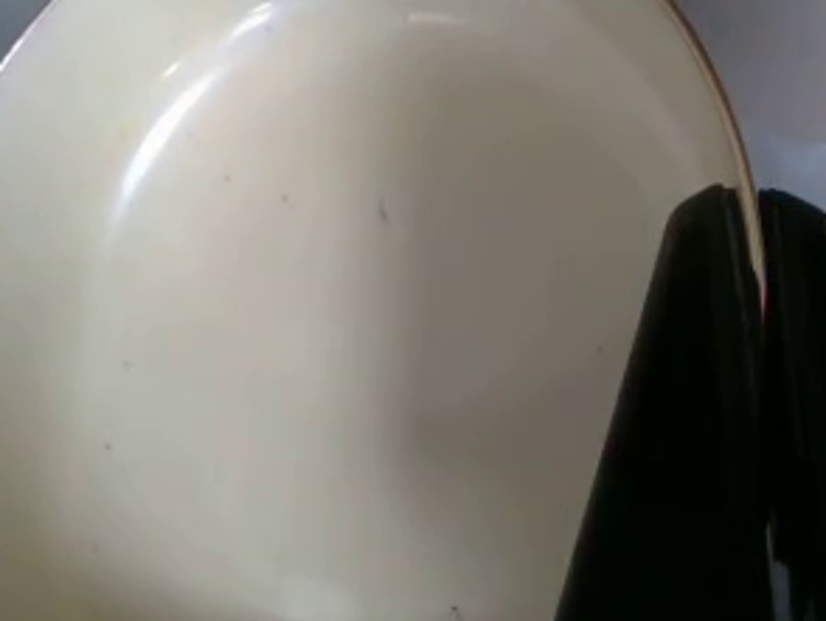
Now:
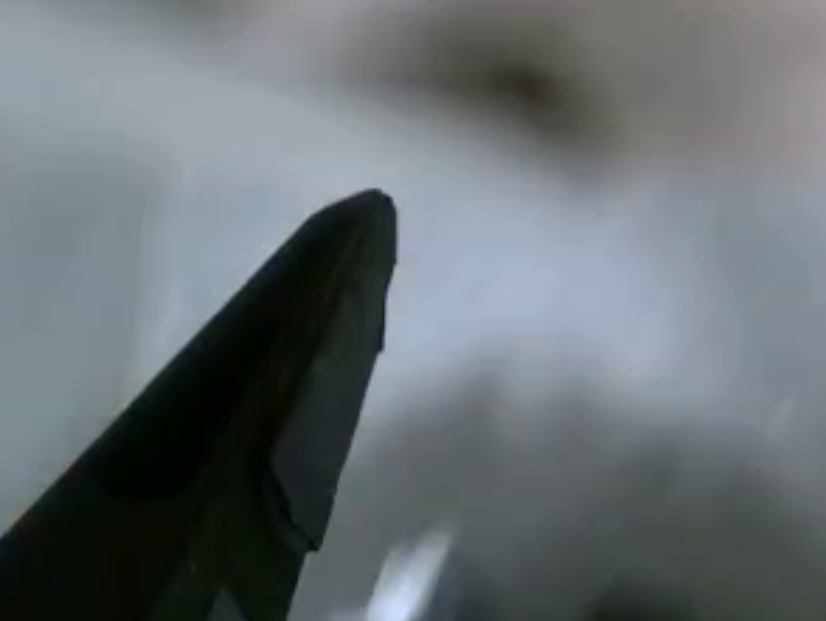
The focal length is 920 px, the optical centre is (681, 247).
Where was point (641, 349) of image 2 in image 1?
hidden
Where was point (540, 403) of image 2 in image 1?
hidden
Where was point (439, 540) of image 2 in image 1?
hidden
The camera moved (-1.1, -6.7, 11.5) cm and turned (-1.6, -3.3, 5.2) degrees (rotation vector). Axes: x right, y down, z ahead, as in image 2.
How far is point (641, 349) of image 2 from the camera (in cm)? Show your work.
Same point in image 1: hidden, so can't triangulate
Depth by eye ≈ 64.9 cm
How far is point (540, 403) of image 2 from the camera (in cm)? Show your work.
Same point in image 1: hidden, so can't triangulate
Depth by eye ≈ 66.7 cm
